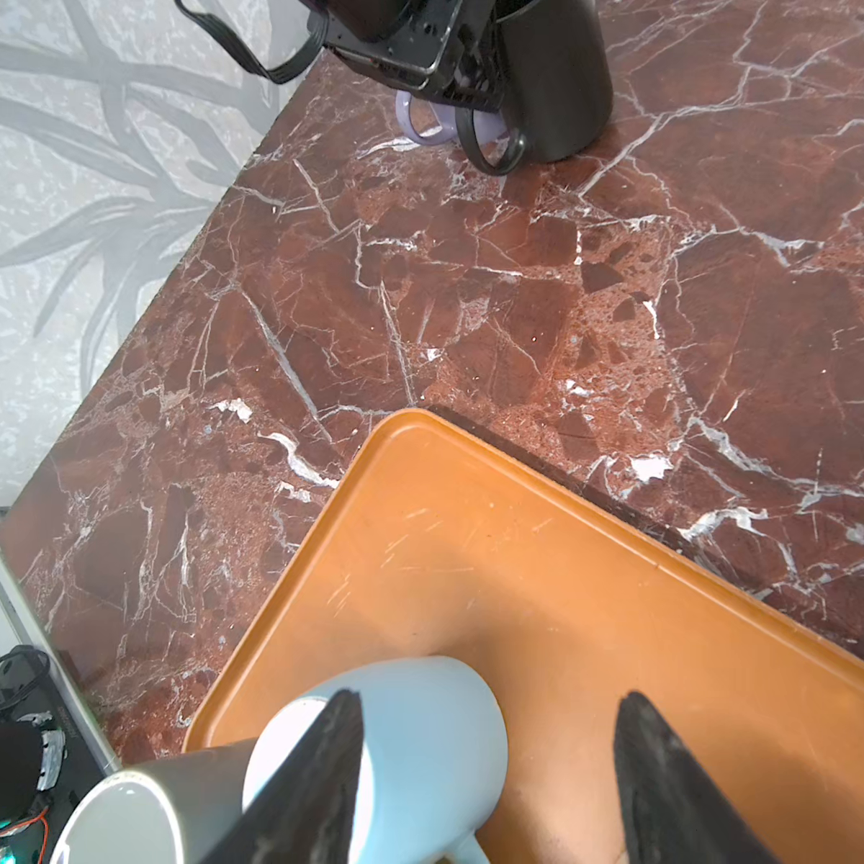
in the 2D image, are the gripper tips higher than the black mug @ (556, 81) no
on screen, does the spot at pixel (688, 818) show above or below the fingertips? below
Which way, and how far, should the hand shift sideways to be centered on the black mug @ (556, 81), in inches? right by 2.1 inches
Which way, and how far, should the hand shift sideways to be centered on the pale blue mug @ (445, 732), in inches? left by 0.5 inches
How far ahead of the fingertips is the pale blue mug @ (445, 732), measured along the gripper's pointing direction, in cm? approximately 7.1 centimetres
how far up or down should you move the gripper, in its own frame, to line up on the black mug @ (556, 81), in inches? up by 5.4 inches
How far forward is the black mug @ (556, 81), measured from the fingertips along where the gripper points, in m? approximately 0.313 metres
